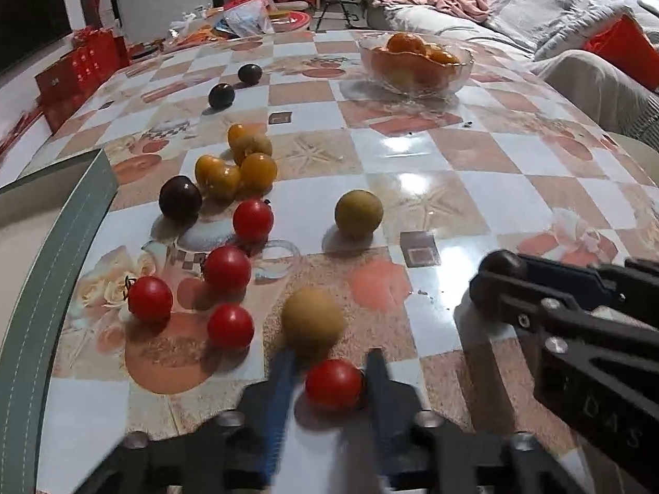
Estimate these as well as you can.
### Name the side of the brownish fruit @ (313, 323) where the dark fruit @ (180, 198) isn't, right or left.
a) left
b) right
b) right

### Would the claim 'the dark fruit @ (180, 198) sits to the left of the brownish fruit @ (313, 323) from the camera's view' be a mistake?
a) yes
b) no
b) no

